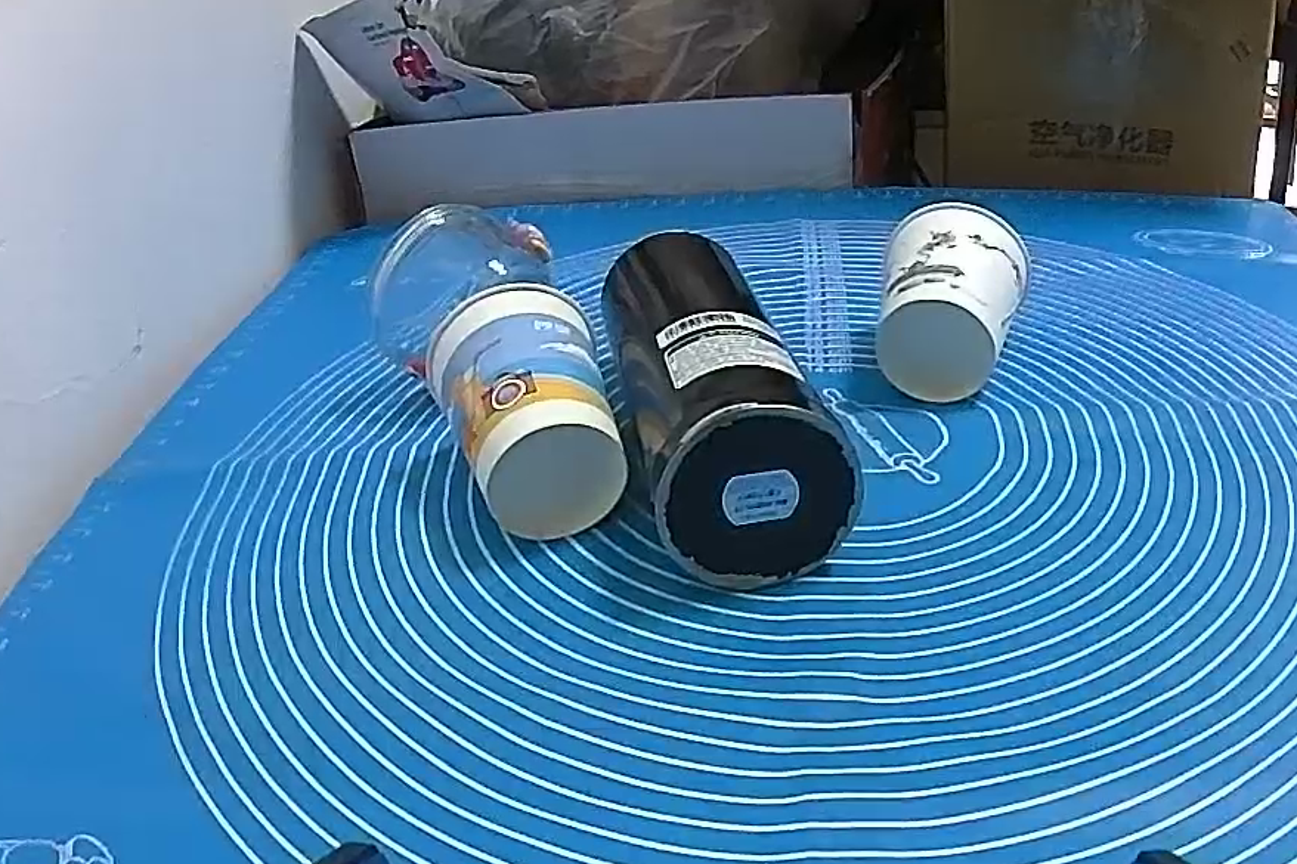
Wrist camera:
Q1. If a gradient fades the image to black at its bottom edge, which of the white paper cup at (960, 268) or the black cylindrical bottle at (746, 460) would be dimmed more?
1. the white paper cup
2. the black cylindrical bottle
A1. 2. the black cylindrical bottle

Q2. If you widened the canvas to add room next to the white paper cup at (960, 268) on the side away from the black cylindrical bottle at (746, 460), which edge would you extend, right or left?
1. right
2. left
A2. 1. right

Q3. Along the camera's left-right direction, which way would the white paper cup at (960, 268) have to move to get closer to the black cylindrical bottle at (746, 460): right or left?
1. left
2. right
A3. 1. left

